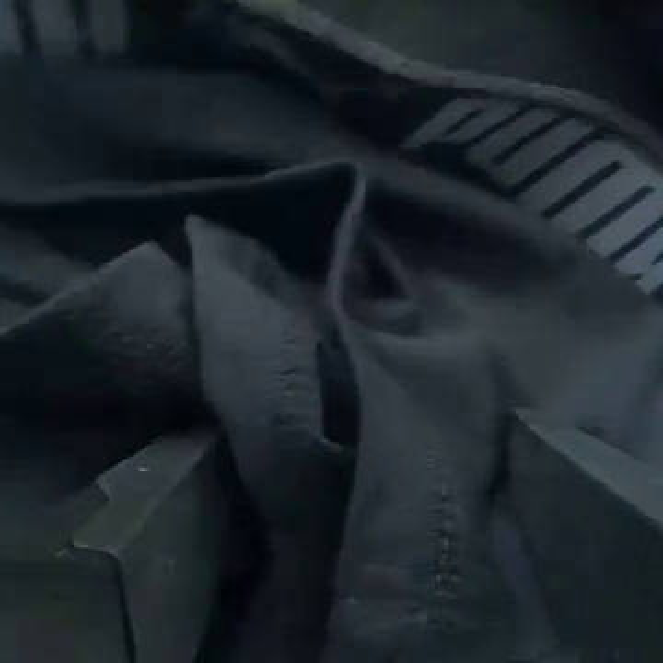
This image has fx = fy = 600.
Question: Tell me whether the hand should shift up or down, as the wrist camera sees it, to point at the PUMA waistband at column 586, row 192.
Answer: Needs to go up.

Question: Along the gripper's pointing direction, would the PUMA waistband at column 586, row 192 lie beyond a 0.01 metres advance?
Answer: yes

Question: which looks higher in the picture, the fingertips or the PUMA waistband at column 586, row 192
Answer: In the picture, the PUMA waistband at column 586, row 192 appears higher than the fingertips.

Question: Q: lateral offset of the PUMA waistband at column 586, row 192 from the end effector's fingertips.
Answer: Close to 0.044 metres to the right.

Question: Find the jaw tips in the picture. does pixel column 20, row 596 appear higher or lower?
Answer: Pixel column 20, row 596 is lower in the picture.

